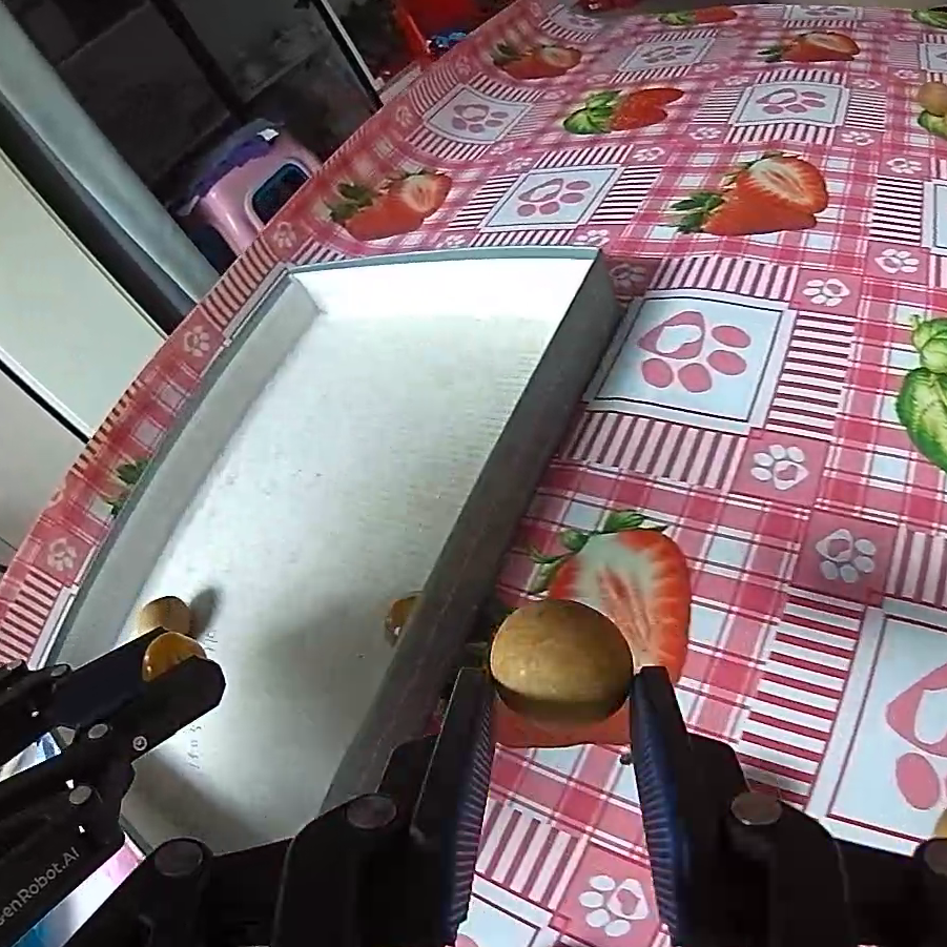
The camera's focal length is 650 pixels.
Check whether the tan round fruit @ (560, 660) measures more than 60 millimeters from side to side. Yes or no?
no
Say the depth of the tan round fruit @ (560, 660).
11.1 centimeters
